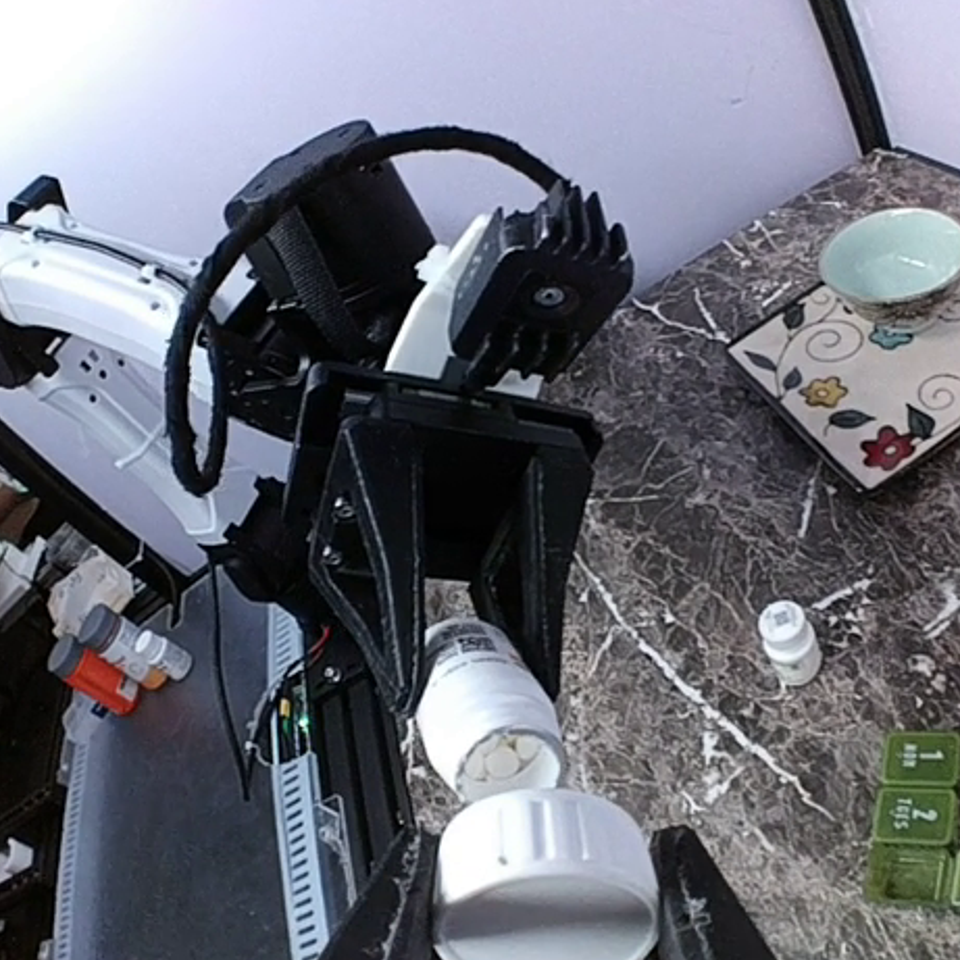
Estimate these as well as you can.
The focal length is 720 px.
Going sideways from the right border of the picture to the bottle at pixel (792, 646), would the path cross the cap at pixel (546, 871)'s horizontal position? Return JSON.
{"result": "no"}
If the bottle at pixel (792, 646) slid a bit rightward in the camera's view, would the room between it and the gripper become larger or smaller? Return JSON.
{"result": "larger"}
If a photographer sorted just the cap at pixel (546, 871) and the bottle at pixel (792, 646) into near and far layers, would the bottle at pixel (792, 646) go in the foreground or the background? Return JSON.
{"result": "the background"}
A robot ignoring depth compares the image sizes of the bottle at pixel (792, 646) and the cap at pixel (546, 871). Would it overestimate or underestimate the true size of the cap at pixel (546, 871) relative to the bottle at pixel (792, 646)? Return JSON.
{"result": "overestimate"}
